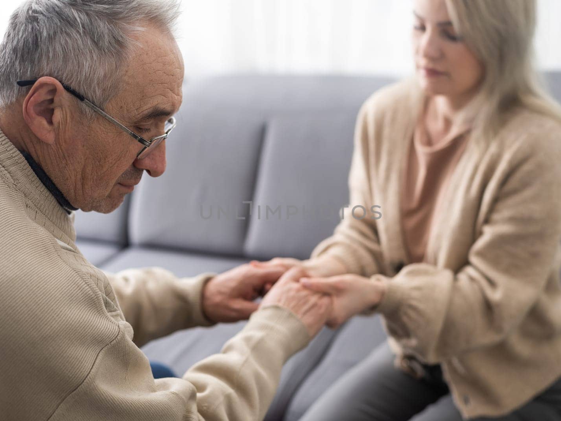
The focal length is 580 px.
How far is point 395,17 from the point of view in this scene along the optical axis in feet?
7.70

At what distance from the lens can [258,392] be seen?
1.04m

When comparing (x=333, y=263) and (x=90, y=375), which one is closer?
(x=90, y=375)

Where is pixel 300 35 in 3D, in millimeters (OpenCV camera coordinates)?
(88, -762, 2536)

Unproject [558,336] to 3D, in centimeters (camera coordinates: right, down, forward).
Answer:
(65, 29, 135)

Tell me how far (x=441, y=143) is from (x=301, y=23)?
4.32ft

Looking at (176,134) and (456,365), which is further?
(176,134)

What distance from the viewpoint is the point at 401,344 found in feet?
4.49

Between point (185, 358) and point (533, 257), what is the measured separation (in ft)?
3.23

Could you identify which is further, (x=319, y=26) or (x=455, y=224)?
(x=319, y=26)

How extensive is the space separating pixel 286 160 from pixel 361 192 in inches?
22.8

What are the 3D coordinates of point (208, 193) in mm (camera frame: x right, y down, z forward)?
(-265, -62, 2141)

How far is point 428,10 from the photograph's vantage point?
123 cm

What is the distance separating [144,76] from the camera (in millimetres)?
838

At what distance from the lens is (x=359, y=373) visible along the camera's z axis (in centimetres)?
151

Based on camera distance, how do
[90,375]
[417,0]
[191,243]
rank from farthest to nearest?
[191,243], [417,0], [90,375]

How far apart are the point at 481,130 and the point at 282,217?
929mm

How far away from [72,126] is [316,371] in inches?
42.4

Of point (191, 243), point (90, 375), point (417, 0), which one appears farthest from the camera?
point (191, 243)

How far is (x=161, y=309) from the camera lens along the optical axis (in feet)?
4.30

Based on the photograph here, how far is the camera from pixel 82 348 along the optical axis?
2.48ft

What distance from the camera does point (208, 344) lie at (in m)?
1.73

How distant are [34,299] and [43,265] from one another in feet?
0.16
